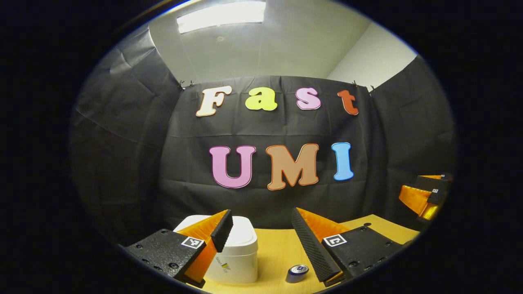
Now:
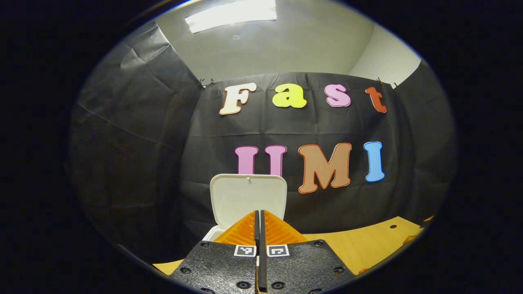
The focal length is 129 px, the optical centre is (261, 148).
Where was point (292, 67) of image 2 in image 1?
[271, 70]
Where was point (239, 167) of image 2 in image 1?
[213, 166]
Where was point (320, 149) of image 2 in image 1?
[287, 149]
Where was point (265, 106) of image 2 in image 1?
[238, 109]
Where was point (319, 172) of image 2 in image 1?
[286, 171]
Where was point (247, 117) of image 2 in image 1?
[221, 119]
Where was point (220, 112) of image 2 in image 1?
[197, 113]
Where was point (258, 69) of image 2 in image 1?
[237, 72]
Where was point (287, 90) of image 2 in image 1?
[259, 93]
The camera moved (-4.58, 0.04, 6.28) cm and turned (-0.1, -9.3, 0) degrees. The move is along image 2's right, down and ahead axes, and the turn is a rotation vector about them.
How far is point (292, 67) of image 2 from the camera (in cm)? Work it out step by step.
Same point in image 1: (271, 70)
Lens distortion: too large to triangulate
Depth: about 191.8 cm
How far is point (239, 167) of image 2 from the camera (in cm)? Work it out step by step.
Same point in image 1: (213, 166)
Lens distortion: small
Without the rotation = (213, 166) rotated by (0.1, 9.3, 0) degrees = (236, 165)
Shift in x = 236 - 239 = -3 px, too small to triangulate
Depth: about 71.7 cm
